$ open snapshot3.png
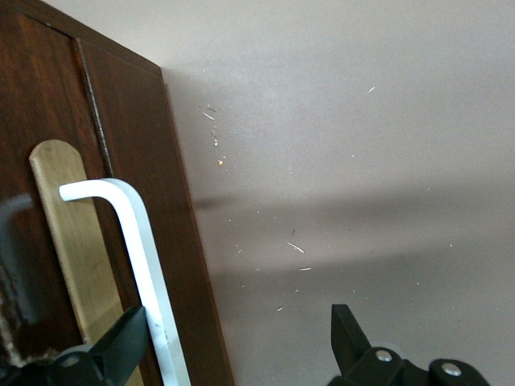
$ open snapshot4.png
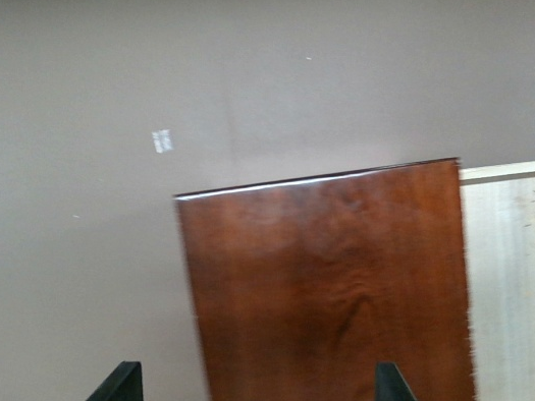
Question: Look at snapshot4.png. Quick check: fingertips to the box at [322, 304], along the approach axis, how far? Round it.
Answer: 20 cm.

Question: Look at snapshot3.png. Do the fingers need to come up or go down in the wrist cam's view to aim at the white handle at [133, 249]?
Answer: Camera frame says up.

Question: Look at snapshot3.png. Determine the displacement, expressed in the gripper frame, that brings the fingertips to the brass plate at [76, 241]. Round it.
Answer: The move is 7 cm left, 4 cm up and 2 cm back.

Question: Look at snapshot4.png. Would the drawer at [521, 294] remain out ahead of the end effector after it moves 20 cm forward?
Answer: Yes

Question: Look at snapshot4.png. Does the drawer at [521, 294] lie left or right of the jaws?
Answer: The answer is right.

